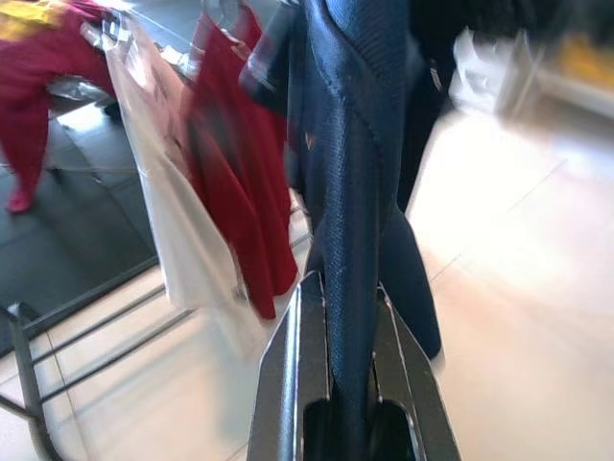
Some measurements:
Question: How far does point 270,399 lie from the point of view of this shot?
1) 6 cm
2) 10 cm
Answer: 1)

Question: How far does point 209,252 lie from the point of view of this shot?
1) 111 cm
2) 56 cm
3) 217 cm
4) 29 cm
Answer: 2)

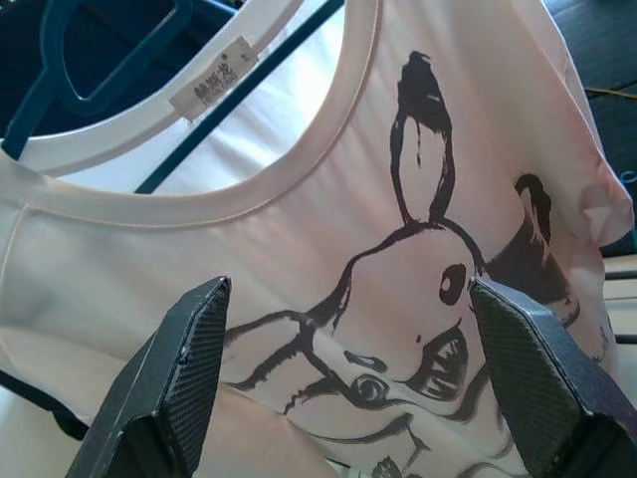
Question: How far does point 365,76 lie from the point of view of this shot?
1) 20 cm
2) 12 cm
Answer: 1)

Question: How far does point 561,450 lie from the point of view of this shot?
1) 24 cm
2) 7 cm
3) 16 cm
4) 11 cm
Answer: 2)

